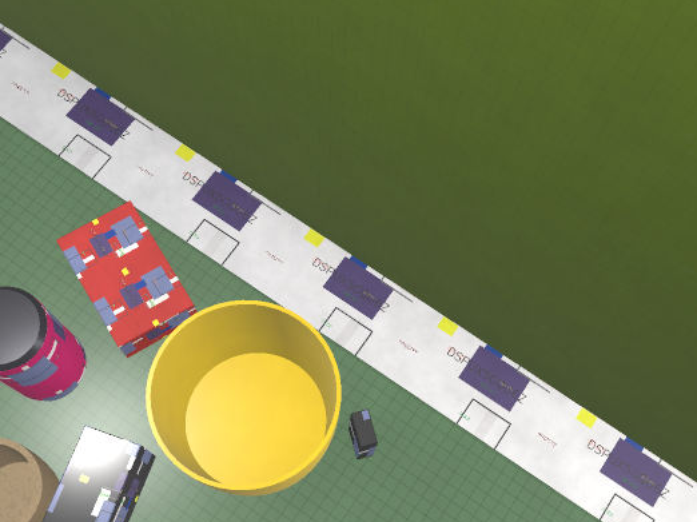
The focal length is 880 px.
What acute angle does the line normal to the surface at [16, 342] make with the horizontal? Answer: 90°.
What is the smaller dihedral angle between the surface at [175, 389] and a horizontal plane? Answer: 85°.
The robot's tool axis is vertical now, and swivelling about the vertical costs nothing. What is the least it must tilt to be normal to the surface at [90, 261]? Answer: 0°.
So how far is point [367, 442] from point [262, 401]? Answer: 12.4 centimetres.
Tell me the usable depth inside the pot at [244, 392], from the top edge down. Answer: 11.8 centimetres.
